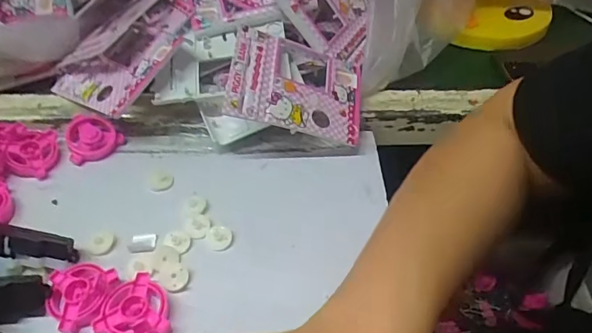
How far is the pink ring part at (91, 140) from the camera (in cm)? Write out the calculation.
Opposite edges: (65, 139), (125, 139)
Actual size: about 6.2 cm
Apparent size = 125 - 65 = 60 px
Focal length: about 480 px
Depth = focal length * actual size / apparent size = 480 * 6.2 / 60 = 49.6 cm
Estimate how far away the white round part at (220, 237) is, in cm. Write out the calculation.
Opposite edges: (205, 238), (233, 238)
Actual size: about 2.4 cm
Apparent size = 233 - 205 = 28 px
Depth = focal length * actual size / apparent size = 480 * 2.4 / 28 = 41.1 cm
